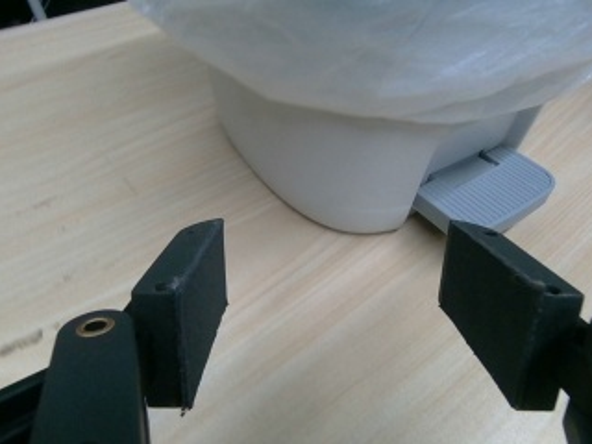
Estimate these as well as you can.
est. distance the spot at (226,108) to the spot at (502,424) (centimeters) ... 20.6
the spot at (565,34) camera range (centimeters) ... 13.0
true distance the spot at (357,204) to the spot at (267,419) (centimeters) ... 10.3
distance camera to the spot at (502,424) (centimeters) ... 15.3
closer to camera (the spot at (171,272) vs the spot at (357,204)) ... spot at (171,272)
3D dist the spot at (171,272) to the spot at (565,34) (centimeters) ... 14.4
